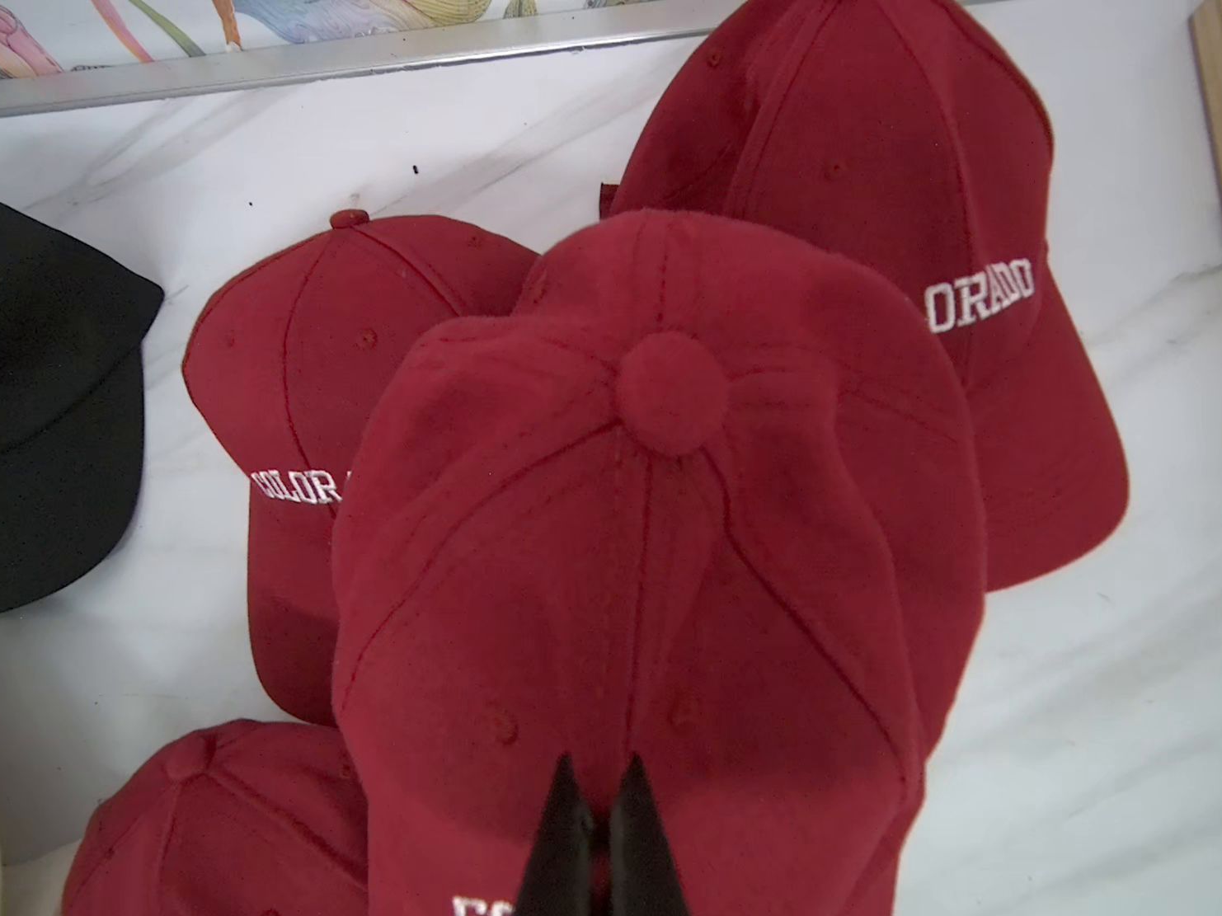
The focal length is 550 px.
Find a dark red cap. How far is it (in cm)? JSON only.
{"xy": [660, 527], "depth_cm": 8.7}
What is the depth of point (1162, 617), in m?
0.24
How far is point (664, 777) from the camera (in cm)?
8.4
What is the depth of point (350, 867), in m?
0.20
